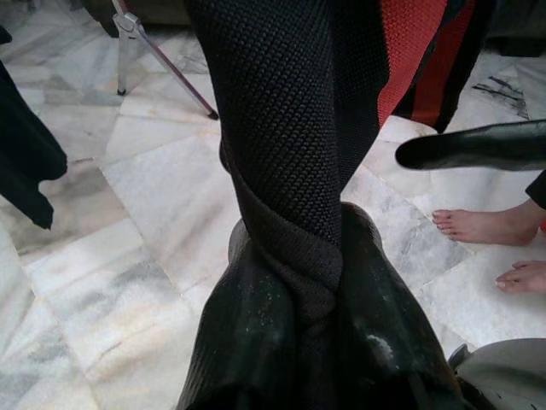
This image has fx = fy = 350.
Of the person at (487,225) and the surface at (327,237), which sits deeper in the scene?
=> The person at (487,225).
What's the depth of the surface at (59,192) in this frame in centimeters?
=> 100.6 centimeters.
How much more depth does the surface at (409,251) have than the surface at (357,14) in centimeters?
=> 82.0 centimeters.
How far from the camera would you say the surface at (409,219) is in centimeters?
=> 92.9 centimeters.
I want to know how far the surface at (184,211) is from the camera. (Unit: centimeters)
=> 94.7 centimeters.
